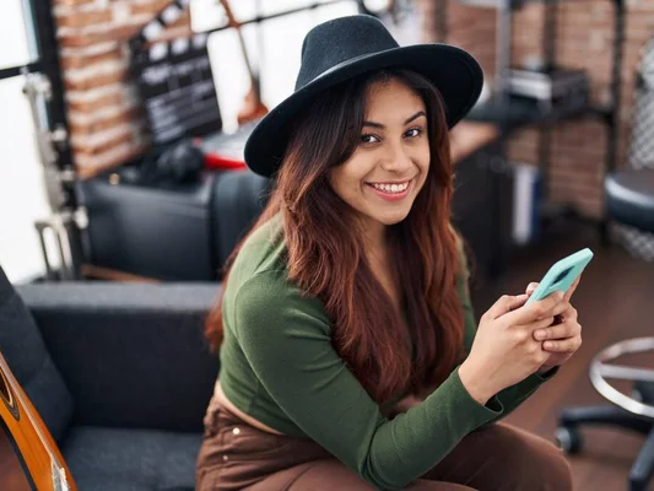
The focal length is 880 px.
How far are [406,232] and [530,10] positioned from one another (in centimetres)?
239

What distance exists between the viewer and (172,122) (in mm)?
2610

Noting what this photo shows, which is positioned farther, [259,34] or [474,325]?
[259,34]

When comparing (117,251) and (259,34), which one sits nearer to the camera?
(117,251)

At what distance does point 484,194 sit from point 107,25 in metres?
1.38

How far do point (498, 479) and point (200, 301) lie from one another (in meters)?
0.68

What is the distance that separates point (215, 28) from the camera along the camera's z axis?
2776mm

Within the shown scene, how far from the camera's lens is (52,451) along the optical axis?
1.35 meters

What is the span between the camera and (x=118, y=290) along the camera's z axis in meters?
1.85

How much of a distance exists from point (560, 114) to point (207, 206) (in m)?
1.68

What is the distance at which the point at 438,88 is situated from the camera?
150cm

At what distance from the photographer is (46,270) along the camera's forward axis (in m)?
2.22

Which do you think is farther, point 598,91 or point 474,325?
point 598,91

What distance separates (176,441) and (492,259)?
1.81 m

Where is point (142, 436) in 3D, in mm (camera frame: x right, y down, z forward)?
(-367, 381, 1765)

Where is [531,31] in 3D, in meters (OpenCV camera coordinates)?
(0.86, -0.90, 3.68)

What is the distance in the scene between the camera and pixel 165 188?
2.33 meters

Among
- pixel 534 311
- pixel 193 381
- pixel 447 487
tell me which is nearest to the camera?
pixel 534 311

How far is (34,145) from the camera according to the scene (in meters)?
2.19

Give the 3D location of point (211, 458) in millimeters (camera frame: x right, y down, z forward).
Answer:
(-196, 361, 1498)

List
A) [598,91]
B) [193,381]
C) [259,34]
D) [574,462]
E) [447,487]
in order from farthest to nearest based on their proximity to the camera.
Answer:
[598,91]
[259,34]
[574,462]
[193,381]
[447,487]

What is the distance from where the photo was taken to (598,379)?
245 centimetres

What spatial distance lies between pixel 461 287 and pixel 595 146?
90.5 inches
